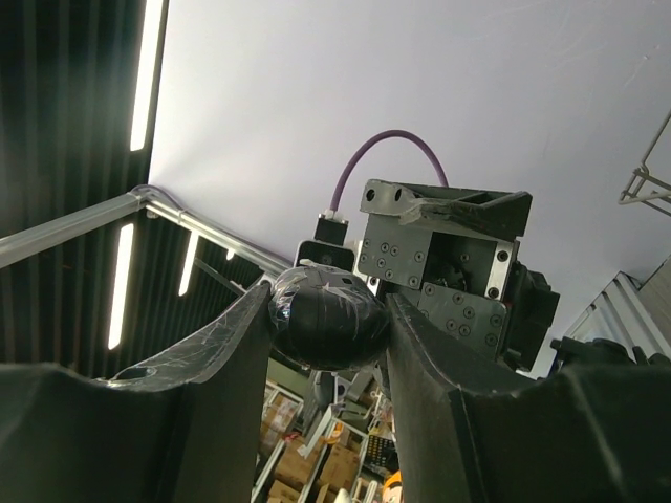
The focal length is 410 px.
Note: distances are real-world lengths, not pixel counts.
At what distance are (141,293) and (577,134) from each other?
11.891 feet

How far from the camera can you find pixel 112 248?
3.079 m

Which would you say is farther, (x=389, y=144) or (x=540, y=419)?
(x=389, y=144)

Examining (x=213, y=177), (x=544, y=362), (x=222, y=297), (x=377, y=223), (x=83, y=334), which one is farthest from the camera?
(x=222, y=297)

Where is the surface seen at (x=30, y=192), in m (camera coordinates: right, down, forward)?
(-1.743, -0.335, 2.311)

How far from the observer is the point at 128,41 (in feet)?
8.089

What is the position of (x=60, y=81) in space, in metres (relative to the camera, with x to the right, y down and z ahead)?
(-1.507, -0.925, 2.210)

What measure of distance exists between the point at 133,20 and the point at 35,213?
128.7cm

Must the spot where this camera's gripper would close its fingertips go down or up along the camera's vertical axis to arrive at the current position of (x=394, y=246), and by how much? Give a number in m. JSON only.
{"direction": "up", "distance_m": 0.021}

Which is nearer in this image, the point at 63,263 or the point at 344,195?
the point at 344,195

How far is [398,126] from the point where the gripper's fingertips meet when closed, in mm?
611

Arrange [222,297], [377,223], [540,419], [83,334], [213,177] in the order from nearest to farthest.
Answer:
[540,419], [377,223], [213,177], [83,334], [222,297]

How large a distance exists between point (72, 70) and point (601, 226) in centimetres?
264.8

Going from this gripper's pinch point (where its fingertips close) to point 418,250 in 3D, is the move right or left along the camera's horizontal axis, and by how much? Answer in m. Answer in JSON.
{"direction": "right", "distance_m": 0.051}

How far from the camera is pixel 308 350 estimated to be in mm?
121

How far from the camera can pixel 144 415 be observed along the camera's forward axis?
0.104 ft

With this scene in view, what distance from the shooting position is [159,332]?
4.094 meters

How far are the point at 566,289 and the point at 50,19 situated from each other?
259.4cm

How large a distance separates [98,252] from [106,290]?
0.347 m

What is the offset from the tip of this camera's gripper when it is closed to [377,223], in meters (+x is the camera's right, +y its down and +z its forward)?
(0.029, -0.035, 0.114)

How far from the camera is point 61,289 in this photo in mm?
2927

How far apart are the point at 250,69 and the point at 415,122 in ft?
1.035

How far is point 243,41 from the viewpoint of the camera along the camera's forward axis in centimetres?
72.3

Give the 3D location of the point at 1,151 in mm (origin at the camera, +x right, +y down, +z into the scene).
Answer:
(-1730, -514, 2094)

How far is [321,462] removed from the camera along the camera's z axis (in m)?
3.938

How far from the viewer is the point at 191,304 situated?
4.452 m
